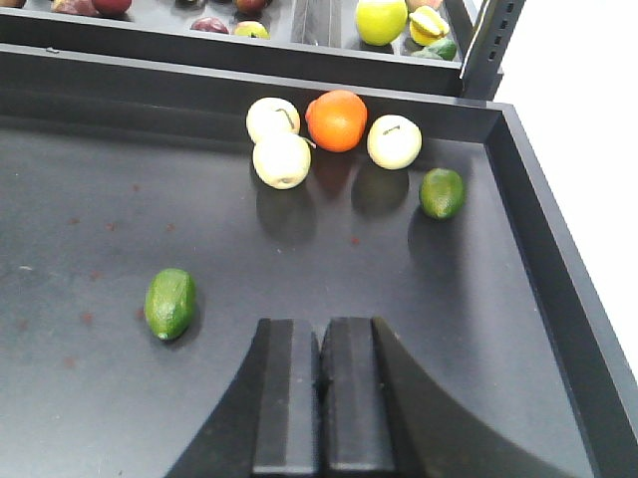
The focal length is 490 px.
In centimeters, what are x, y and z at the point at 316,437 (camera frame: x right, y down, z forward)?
(0.0, 3.4, 7.8)

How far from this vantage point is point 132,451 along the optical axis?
44.6 centimetres

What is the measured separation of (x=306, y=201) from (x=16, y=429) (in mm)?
421

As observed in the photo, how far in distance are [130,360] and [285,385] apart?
0.47 m

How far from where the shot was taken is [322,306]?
0.58m

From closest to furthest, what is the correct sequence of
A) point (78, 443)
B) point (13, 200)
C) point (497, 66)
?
point (78, 443)
point (13, 200)
point (497, 66)

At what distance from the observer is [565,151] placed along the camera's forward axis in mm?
720

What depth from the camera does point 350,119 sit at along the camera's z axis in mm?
726

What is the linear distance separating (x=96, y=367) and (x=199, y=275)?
0.15 meters

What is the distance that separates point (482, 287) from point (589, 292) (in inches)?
4.68

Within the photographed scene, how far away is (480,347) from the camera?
561mm

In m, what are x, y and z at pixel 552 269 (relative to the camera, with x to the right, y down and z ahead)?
(0.287, 0.056, 0.603)

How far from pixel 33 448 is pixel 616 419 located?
1.754ft

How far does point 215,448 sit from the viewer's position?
0.241 feet

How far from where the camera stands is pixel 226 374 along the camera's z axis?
50.3 cm

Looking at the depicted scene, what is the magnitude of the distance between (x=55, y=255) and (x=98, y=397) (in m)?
0.20

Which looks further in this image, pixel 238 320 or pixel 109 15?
pixel 109 15

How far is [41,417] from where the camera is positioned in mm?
457

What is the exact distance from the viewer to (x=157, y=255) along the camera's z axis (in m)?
0.60

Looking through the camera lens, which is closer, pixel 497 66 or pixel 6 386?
pixel 6 386

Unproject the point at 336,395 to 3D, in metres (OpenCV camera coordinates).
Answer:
(0.003, 0.031, 0.089)

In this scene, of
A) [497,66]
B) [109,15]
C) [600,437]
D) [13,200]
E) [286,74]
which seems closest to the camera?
[600,437]

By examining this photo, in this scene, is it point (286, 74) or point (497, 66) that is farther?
point (286, 74)
